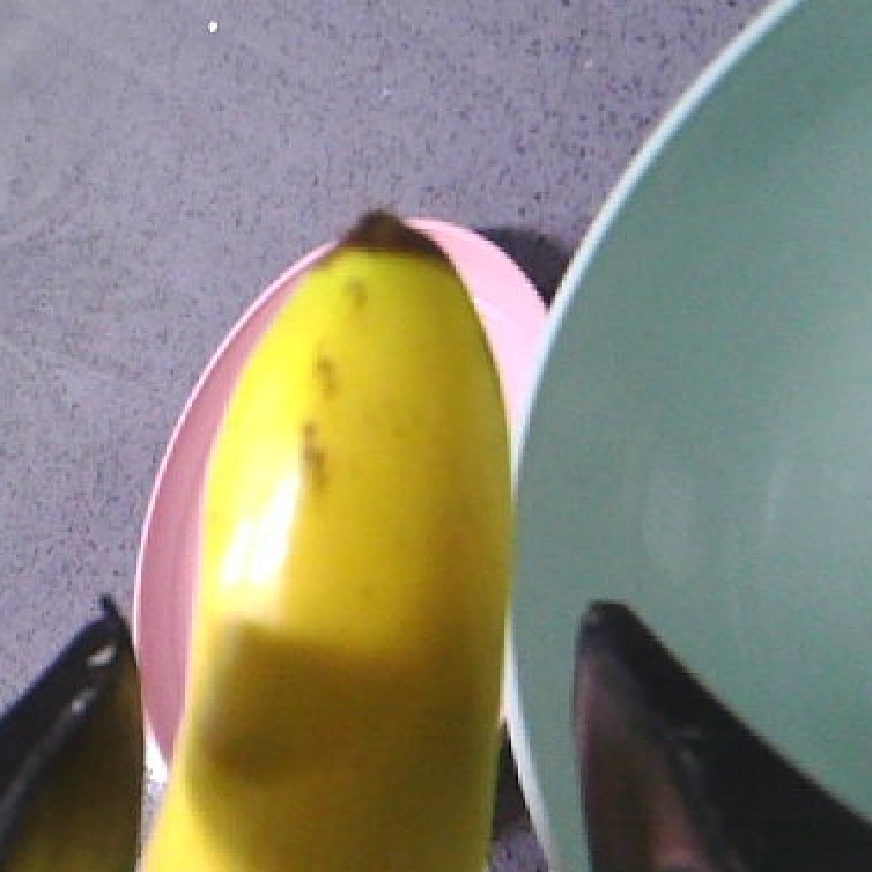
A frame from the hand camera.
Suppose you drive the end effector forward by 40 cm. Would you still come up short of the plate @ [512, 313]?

No.

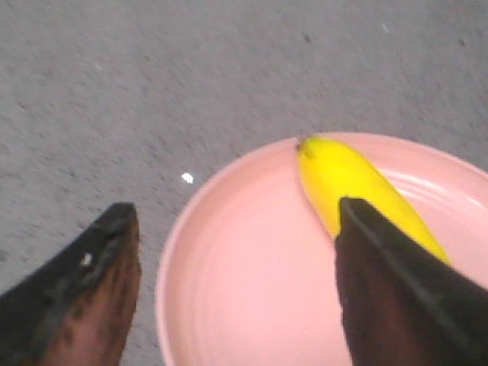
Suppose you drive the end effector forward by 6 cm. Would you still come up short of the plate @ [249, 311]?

Yes.

